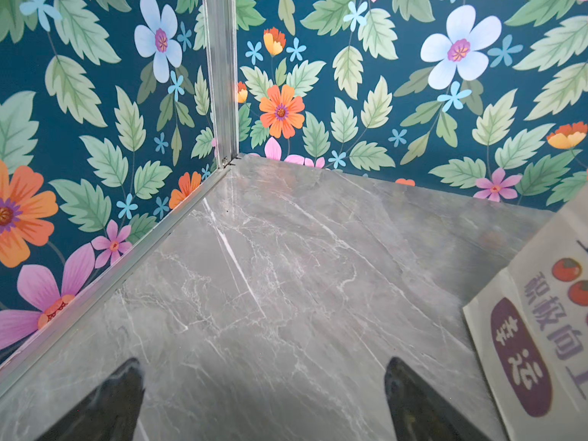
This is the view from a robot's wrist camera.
So how much further back is point (521, 35) than point (374, 296), then in centimetres?
10.1 centimeters.
So how much further back is point (566, 115) than point (46, 54), then in centimetres?
18.6 centimeters.
So how much further back is point (355, 307) than point (206, 347), then in centimetres?
4.9 centimeters.
